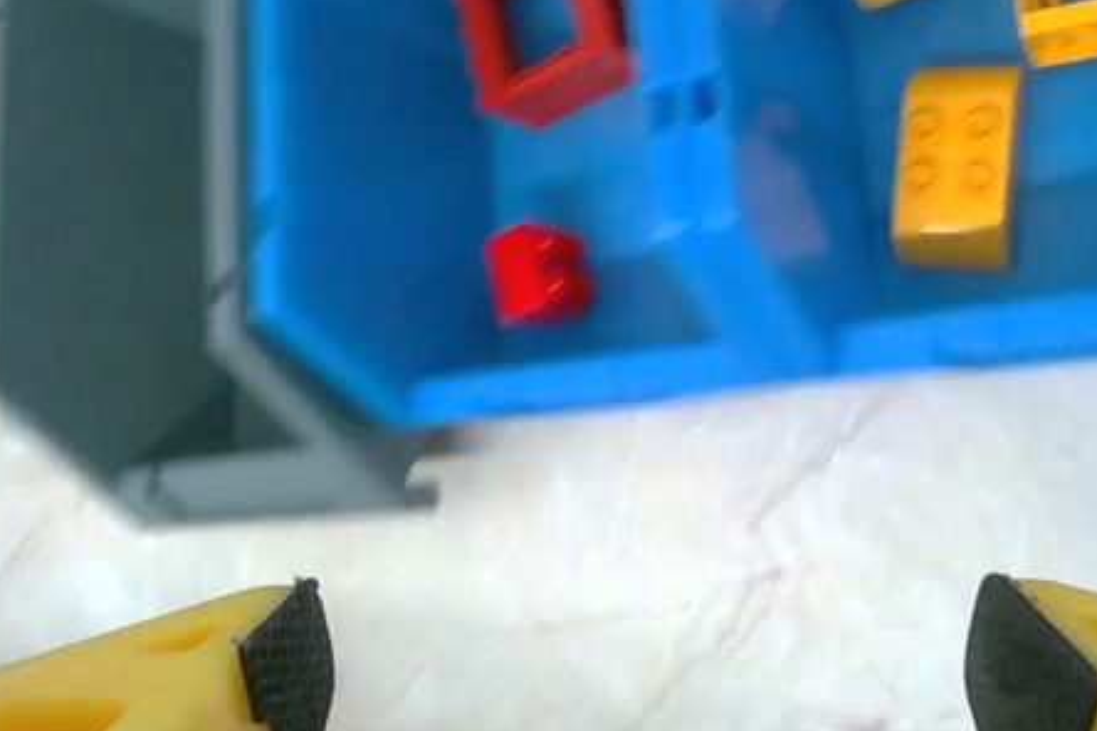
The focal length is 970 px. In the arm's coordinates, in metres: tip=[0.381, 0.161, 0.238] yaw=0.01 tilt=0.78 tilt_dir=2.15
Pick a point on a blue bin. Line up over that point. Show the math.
Blue bin: at (1038, 319)
Spot straight below the gripper: (1004, 500)
Gap right in the picture ≈ 0.019 m
Gap up in the picture ≈ 0.048 m
Picture right, in the arm's axes = (cos(yaw), sin(yaw)) = (cos(0.01), sin(0.01)) = (1.000, 0.010)
Picture up, in the arm's axes = (-sin(yaw), cos(yaw)) = (-0.010, 1.000)
Move = gap right * picture right + gap up * picture up = 0.019 * (1.000, 0.010) + 0.048 * (-0.010, 1.000) = (0.019, 0.048) m
Goal = tip + move = (0.381, 0.161) + (0.019, 0.048) = (0.400, 0.209) m
Distance to move = sqrt(0.019^2 + 0.048^2) = 0.052 m
Lined up already (within 0.02 m)? 0.052 >= 0.02, so no
